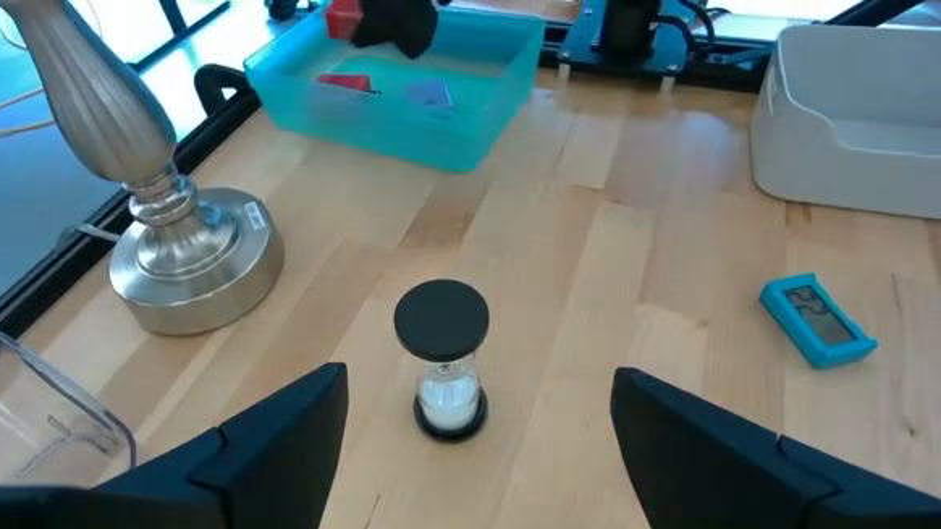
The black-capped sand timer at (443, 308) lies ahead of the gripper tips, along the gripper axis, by 14.3 centimetres.
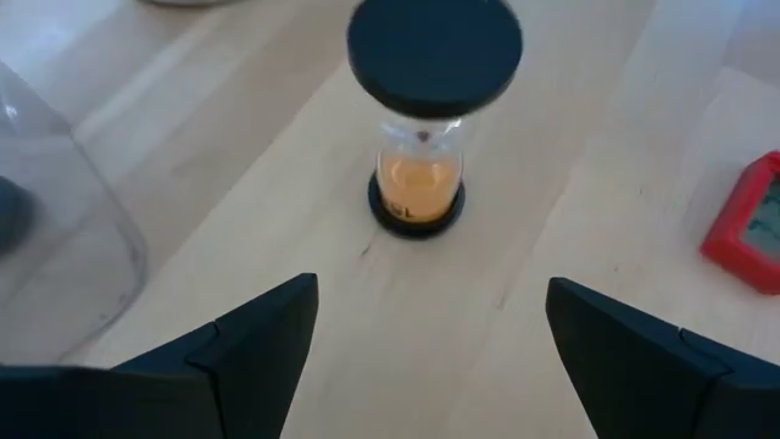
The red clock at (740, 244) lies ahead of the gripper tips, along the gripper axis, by 6.2 centimetres.
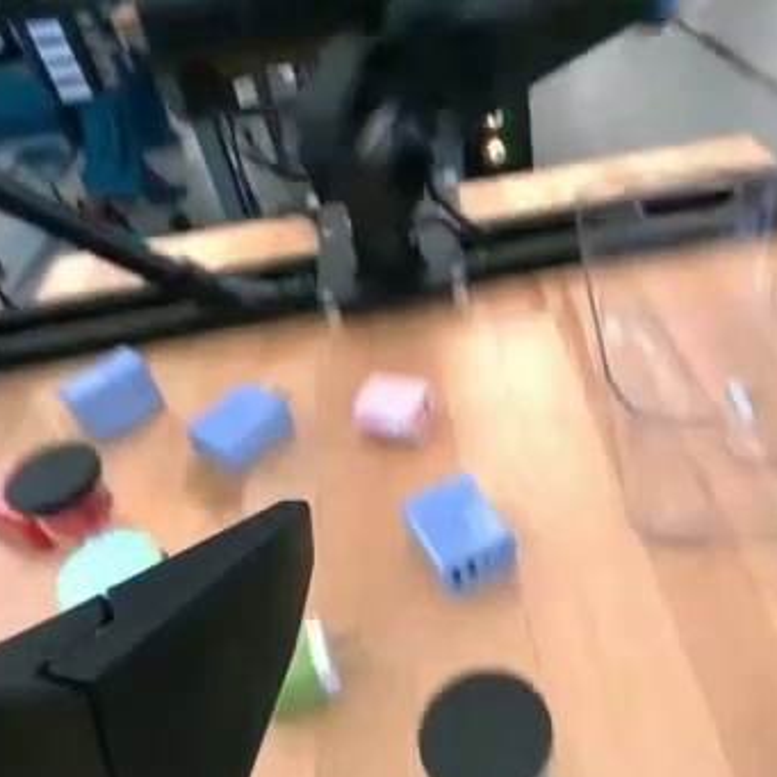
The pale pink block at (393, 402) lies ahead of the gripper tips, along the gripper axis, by 37.5 centimetres.
